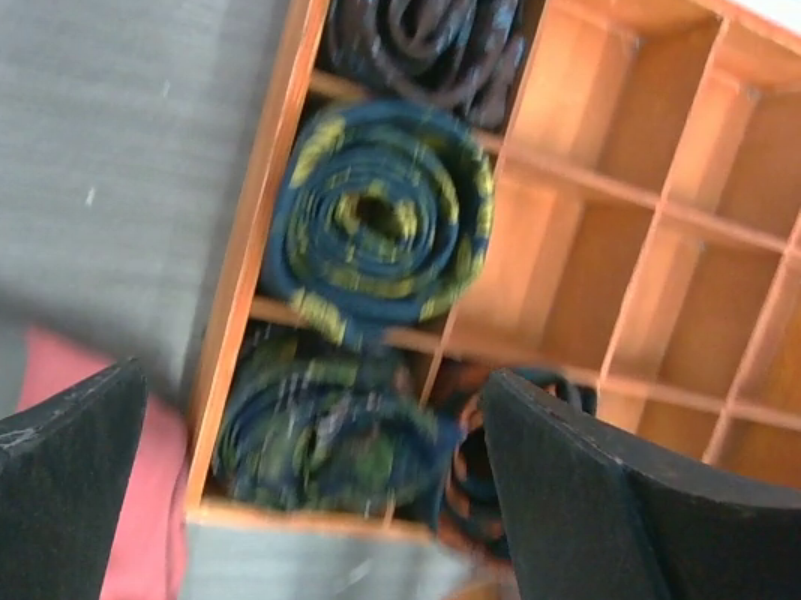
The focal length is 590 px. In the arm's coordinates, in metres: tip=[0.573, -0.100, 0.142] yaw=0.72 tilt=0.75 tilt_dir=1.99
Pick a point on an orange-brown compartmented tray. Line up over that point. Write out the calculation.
Orange-brown compartmented tray: pixel (588, 270)
Where the gripper would land: (259, 322)
Gap right in the image ≈ 0.171 m
Gap up in the image ≈ 0.013 m
Image right, in the arm's axes = (cos(yaw), sin(yaw)) = (cos(0.72), sin(0.72)) = (0.752, 0.659)
Image up, in the arm's axes = (-sin(yaw), cos(yaw)) = (-0.659, 0.752)
Move = gap right × image right + gap up × image up = 0.171 × (0.752, 0.659) + 0.013 × (-0.659, 0.752) = (0.120, 0.122) m
Target = tip + move = (0.573, -0.100) + (0.120, 0.122) = (0.693, 0.022) m
Length of the move = √(0.120² + 0.122²) = 0.171 m
Lined up to begin with (within 0.02 m)? 0.171 ≥ 0.02, so no
